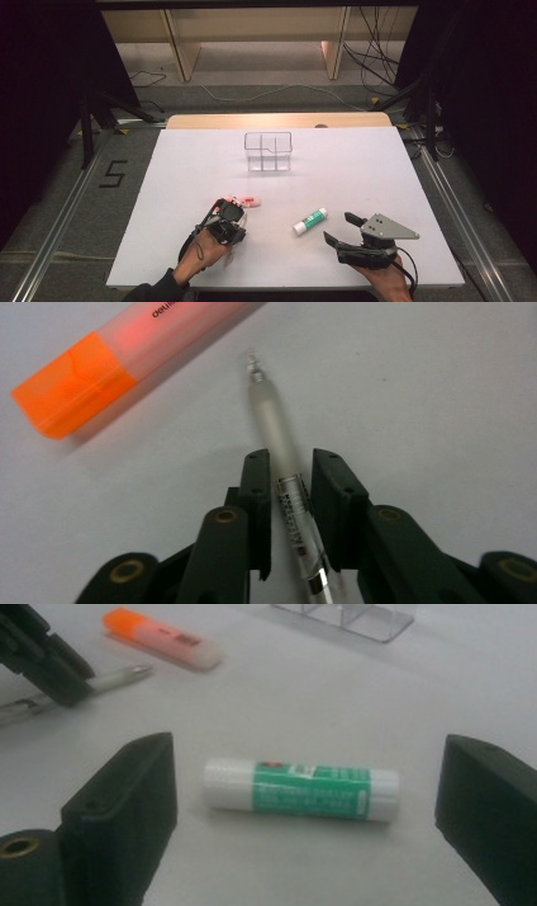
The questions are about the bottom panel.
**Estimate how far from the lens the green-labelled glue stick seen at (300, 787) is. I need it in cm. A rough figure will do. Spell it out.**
Twenty centimetres.

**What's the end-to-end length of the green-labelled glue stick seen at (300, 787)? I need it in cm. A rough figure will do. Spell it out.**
Nine centimetres.

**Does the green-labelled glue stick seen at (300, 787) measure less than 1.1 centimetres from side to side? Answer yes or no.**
No.

